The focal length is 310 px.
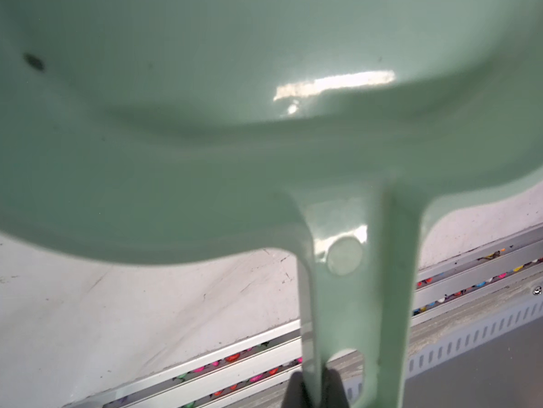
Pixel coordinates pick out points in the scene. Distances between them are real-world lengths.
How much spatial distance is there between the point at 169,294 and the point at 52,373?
0.076 m

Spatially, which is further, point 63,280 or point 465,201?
point 63,280

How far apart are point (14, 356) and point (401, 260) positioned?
0.204 metres

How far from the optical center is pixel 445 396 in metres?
0.324

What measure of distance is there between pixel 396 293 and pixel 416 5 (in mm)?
60

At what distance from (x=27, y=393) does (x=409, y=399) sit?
1.041 feet

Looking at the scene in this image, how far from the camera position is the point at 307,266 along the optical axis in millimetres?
62

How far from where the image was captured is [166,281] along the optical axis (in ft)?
0.582

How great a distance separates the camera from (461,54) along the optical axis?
2.64 inches

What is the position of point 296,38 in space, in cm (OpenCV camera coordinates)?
(0.6, -3.1, 6.4)

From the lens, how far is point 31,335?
174 millimetres

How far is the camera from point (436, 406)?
329mm

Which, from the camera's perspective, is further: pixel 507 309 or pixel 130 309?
pixel 507 309

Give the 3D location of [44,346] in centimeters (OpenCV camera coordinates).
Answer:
(-11.6, 7.0, 17.9)

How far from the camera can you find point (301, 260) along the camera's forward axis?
0.061 meters

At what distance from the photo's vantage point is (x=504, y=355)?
0.321 metres
